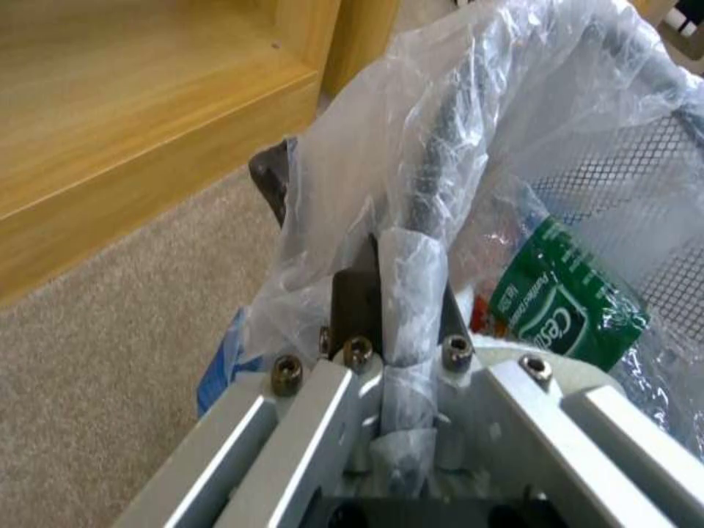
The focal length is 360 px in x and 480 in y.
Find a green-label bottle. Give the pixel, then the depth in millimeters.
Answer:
[565, 301], 184 millimeters

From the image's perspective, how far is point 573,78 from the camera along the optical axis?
0.512 feet

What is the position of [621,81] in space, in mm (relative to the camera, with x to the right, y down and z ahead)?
(118, -60, 154)

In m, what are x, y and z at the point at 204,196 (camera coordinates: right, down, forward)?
(-0.209, -0.075, 0.510)

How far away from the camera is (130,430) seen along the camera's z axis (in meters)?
0.35

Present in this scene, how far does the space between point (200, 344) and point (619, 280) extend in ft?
1.30

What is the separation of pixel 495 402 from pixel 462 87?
0.249ft

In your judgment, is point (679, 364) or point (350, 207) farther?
point (679, 364)

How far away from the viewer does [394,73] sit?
141mm

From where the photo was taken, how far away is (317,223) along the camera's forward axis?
0.547 feet

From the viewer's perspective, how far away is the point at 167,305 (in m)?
0.42

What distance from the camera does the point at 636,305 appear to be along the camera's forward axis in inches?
6.91

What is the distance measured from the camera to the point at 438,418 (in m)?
0.10

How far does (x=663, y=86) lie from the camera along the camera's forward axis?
153mm

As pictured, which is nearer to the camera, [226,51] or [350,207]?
[350,207]

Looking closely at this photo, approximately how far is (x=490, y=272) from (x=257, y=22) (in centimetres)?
54.3

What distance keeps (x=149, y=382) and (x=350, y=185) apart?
0.34 meters

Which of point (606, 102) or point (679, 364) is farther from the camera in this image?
point (679, 364)
